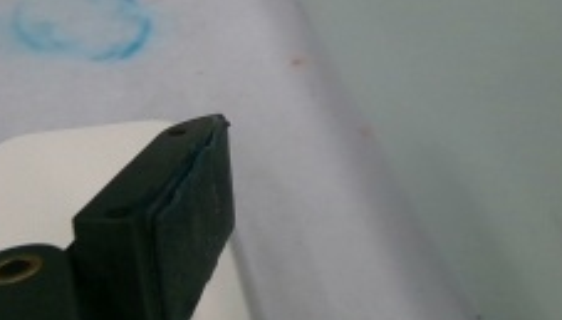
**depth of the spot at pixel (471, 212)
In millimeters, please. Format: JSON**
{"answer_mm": 185}

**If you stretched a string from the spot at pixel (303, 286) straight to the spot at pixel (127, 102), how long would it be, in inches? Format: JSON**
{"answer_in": 3.7}

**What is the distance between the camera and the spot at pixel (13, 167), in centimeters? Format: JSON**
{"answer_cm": 18.9}

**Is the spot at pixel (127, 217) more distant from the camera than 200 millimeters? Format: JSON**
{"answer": false}

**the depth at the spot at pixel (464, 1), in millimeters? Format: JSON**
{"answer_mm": 181}

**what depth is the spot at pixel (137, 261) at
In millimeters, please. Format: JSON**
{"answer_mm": 69}

